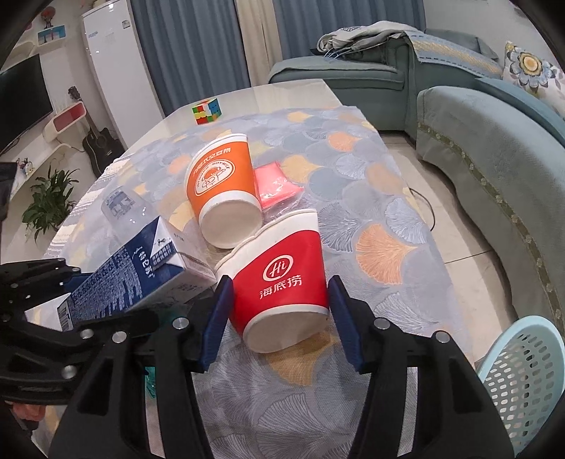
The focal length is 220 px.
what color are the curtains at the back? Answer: blue-grey, with a beige section
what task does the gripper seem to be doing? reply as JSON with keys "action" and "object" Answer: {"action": "grasping or releasing", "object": "paper cup lying on its side"}
Depth estimate for the red cup near (283, 279), please. I need it in cm. Just the number. Answer: 11
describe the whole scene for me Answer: A living room with a patterned cloth on a table, where two paper cups, a dark blue and white box, a clear bottle and a pink wrapper lie near a black gripper. A puzzle cube sits farther back on the table. Behind and to the right are covered sofas and curtains, with a perforated plastic basket at the lower right.
